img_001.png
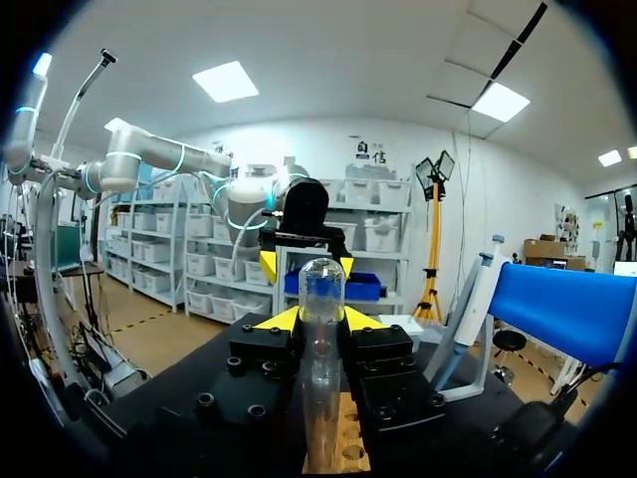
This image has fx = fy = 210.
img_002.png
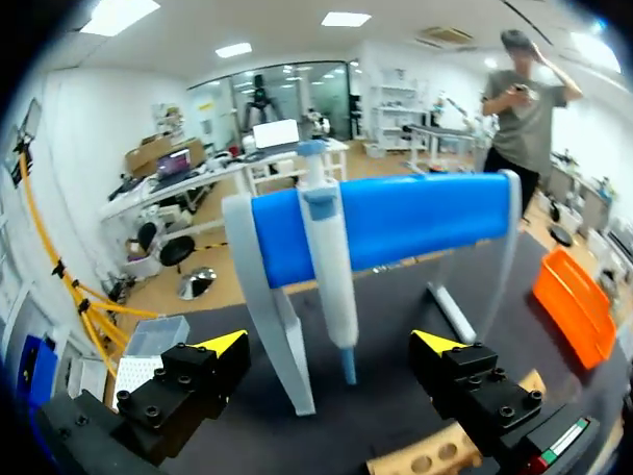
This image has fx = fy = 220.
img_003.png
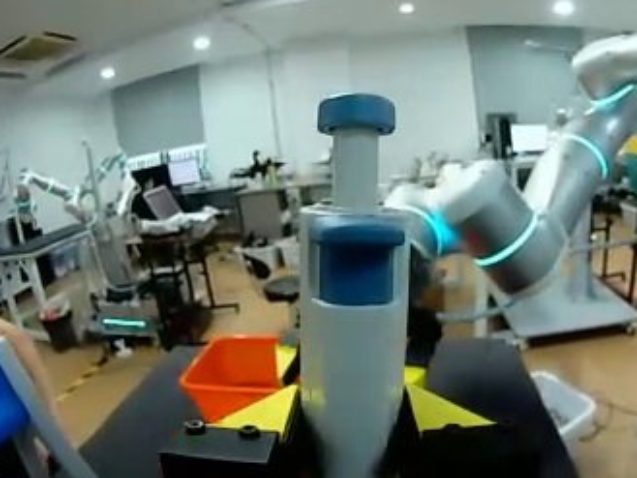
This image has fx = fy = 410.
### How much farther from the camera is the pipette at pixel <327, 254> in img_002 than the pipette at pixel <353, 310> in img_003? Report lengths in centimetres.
5 cm

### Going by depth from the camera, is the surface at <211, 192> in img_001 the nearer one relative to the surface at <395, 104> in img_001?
Yes

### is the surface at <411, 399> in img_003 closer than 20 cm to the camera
Yes

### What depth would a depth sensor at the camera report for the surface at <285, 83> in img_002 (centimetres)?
439 cm

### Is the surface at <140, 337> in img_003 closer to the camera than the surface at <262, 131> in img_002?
No

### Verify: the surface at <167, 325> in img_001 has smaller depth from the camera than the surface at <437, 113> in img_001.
Yes

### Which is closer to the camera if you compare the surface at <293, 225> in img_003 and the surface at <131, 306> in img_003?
The surface at <131, 306> in img_003

